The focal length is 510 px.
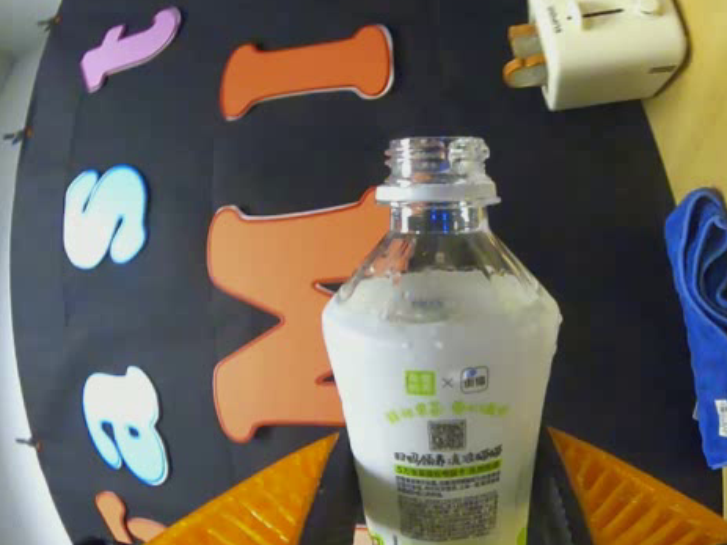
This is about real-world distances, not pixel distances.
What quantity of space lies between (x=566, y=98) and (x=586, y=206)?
16.0cm

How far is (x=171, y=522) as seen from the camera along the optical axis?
73.3 centimetres

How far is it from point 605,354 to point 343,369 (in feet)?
1.723

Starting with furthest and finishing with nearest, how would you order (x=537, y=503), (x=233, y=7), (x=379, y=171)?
(x=233, y=7) → (x=379, y=171) → (x=537, y=503)

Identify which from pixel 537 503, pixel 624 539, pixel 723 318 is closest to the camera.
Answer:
pixel 624 539

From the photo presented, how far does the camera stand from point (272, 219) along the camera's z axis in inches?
27.04

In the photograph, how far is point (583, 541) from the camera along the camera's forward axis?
0.261 ft

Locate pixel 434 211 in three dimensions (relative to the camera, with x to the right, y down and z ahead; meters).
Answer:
(0.016, -0.015, 0.110)

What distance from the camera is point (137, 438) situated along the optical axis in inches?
30.51

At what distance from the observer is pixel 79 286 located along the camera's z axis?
86.1cm

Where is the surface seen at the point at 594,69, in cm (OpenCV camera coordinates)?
(24.0, -24.1, 44.8)

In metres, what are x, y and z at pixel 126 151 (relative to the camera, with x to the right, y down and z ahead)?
(-0.448, -0.238, 0.835)

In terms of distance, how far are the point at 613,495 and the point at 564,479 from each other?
14 millimetres

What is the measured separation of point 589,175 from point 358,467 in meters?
0.587

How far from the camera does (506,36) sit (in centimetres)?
61.5

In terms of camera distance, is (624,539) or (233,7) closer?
(624,539)

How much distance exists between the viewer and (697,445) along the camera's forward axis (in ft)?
1.586

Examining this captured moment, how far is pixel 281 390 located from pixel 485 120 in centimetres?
49.2

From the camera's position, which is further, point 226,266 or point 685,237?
point 226,266

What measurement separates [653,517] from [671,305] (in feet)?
1.809

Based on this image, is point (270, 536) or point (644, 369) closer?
point (270, 536)

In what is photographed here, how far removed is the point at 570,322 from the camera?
56.5 centimetres

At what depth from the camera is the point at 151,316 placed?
76.2 centimetres
